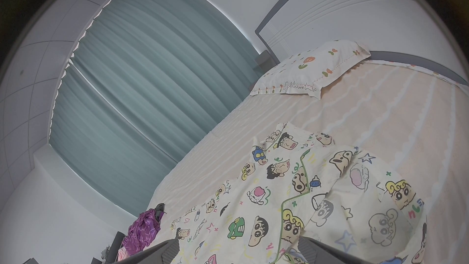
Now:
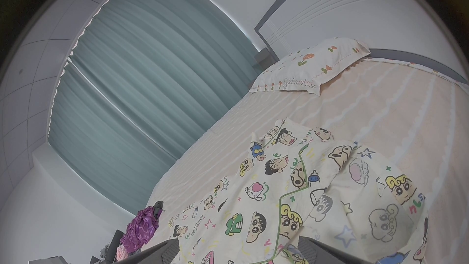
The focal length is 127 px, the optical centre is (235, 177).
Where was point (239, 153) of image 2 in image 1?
[241, 157]
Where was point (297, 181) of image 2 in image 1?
[299, 186]
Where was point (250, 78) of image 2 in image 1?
[251, 81]
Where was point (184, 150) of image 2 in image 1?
[185, 153]
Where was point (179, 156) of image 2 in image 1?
[180, 159]
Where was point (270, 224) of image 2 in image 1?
[272, 228]
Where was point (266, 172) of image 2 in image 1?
[268, 177]
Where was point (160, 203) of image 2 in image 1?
[162, 205]
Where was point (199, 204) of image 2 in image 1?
[201, 207]
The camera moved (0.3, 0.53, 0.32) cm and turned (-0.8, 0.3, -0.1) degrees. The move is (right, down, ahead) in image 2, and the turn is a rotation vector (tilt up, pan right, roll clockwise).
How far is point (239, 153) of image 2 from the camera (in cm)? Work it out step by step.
Match in image 1: (241, 157)
Lens distortion: small
With the camera's turn undone = (241, 157) rotated by (0.8, -0.3, 0.1) degrees = (240, 155)
Shift in y = 155 - 153 = 2 px, too small to triangulate
Depth by eye ≈ 42.0 cm
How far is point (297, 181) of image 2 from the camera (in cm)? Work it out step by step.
Match in image 1: (299, 186)
Lens distortion: small
With the camera's turn undone = (299, 186) rotated by (0.8, -0.3, 0.1) degrees = (298, 184)
Shift in y = 184 - 181 = 3 px, too small to triangulate
Depth by eye ≈ 18.5 cm
